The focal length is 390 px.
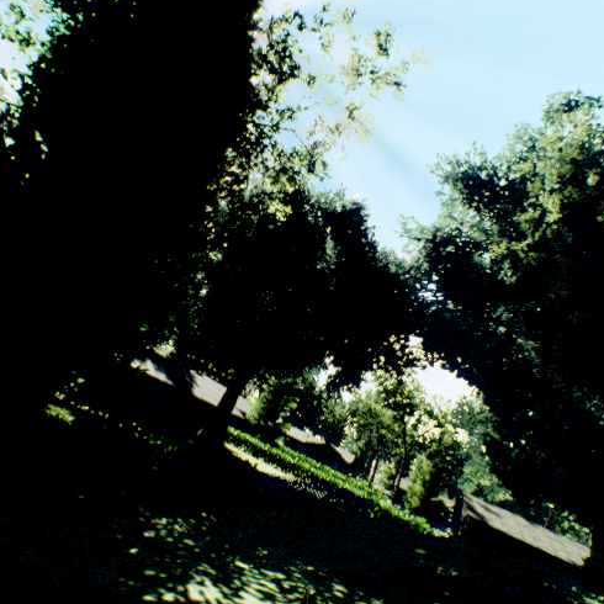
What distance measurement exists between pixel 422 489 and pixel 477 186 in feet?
177

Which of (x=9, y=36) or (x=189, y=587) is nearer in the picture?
(x=189, y=587)

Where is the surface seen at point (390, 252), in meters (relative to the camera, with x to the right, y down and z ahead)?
(7.85, -4.44, 34.61)

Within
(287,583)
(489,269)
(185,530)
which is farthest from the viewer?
(489,269)

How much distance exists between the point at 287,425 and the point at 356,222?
45.3 m

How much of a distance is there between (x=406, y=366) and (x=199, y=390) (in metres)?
22.8

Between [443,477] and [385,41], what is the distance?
226ft

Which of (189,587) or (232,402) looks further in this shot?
(232,402)

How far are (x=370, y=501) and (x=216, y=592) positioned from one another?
26.1m

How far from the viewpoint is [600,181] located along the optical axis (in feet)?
73.2

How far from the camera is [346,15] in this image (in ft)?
35.6

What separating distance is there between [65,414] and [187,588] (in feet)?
54.7

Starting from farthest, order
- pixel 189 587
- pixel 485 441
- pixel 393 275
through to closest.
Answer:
pixel 485 441 → pixel 393 275 → pixel 189 587

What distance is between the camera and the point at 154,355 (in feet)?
135

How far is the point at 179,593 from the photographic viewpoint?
7.56 m

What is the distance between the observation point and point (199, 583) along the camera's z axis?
327 inches

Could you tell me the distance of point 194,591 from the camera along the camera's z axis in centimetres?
786

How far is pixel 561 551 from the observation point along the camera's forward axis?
131 ft

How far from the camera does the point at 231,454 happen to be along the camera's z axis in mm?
21337

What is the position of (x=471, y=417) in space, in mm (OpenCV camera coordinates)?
(18886, 12730, 43930)

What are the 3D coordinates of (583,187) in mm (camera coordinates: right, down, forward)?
(15124, -6126, 20785)

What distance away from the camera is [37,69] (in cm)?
1283
